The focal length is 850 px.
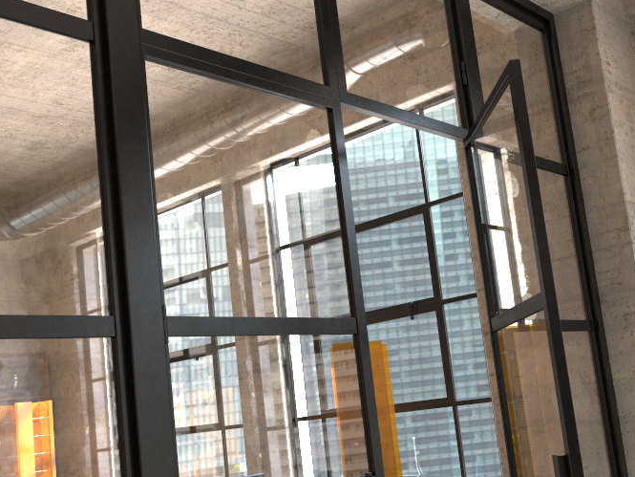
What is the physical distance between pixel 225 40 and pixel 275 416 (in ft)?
3.65

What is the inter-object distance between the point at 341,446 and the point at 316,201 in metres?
0.77

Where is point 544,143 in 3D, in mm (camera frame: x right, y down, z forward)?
(1067, -444, 3943)

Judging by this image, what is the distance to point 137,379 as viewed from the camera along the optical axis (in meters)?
2.04

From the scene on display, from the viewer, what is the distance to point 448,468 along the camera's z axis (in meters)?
5.07

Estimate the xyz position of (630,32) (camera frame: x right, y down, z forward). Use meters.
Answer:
(1.64, -1.08, 4.40)

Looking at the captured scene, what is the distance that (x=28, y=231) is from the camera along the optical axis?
1966 millimetres

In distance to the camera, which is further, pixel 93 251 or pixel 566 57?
pixel 566 57

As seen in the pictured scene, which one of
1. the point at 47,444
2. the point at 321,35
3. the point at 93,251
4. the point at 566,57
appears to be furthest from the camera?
the point at 566,57

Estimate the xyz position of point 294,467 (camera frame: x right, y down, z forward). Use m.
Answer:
(-0.07, 0.65, 2.38)

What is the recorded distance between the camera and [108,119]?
218cm

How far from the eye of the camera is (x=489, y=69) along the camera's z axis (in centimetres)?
371

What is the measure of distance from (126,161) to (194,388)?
601 mm

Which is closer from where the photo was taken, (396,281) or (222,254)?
(222,254)

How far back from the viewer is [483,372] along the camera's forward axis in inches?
195

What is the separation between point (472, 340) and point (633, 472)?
1.44 m

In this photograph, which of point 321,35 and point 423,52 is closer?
point 321,35

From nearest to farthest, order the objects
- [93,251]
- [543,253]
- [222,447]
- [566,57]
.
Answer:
[93,251] < [222,447] < [543,253] < [566,57]

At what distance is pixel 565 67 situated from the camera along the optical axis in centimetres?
417

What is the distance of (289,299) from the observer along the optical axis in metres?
2.51

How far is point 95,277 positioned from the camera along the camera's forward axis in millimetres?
2062

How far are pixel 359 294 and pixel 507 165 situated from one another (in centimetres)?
67

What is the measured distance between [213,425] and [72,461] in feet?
1.33
